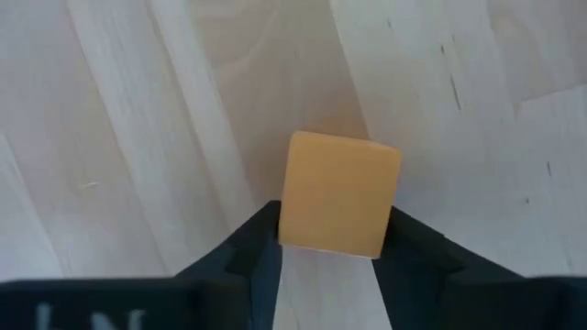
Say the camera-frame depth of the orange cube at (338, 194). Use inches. 3.1 in
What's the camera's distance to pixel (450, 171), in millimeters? 84 mm
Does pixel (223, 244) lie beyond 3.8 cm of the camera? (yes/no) Yes
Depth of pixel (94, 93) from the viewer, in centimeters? 9.4 cm
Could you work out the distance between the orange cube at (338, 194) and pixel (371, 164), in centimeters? 1.2 cm
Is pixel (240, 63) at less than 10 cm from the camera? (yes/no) Yes
